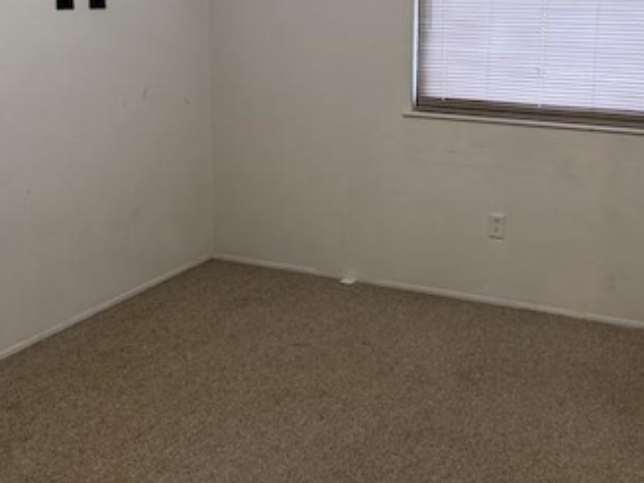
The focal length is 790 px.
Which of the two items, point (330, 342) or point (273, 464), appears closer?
point (273, 464)

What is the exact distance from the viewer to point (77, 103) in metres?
3.32

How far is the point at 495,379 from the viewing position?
294 cm

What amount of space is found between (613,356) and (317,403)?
1.19 m

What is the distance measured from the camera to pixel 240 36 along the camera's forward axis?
3.83 m

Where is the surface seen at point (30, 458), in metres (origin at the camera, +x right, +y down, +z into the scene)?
(-0.87, 0.64, 2.57)

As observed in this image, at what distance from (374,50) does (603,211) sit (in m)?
1.24

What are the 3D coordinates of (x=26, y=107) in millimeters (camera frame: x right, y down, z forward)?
(-1121, -520, 3100)

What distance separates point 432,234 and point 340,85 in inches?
32.3

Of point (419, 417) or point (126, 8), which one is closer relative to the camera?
point (419, 417)

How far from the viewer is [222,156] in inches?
160

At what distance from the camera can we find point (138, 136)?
3.66 metres

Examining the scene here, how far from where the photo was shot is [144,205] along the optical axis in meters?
3.77

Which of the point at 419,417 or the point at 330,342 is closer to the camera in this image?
the point at 419,417

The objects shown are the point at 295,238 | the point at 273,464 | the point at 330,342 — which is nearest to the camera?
the point at 273,464

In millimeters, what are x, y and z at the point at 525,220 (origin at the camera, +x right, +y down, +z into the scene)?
(897, -90, 3433)

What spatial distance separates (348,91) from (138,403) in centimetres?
165

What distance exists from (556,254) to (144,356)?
176cm

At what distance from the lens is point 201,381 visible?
299cm

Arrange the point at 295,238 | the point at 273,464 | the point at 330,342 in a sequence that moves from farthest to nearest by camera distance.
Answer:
the point at 295,238 > the point at 330,342 > the point at 273,464

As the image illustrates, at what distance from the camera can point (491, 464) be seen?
2.44 meters

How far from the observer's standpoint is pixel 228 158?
4.06 metres

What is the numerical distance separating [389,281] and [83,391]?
1.49 meters
